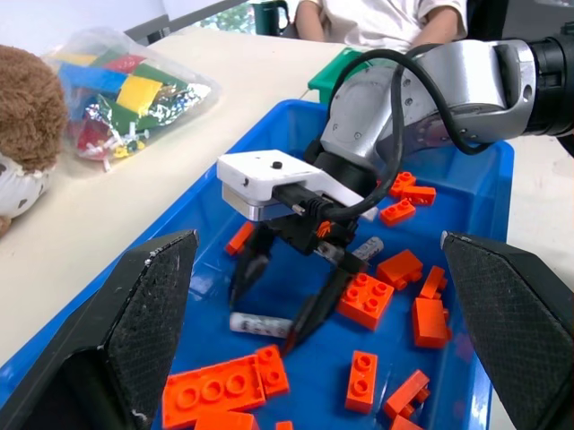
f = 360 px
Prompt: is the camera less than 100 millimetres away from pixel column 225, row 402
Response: No.

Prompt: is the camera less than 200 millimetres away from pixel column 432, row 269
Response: No.

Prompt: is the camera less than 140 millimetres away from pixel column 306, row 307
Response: No.

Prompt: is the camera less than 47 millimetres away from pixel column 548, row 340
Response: No.

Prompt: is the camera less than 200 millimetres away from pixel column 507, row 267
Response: Yes.

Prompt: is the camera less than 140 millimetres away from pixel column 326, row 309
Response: No.

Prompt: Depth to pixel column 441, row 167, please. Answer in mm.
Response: 350 millimetres.

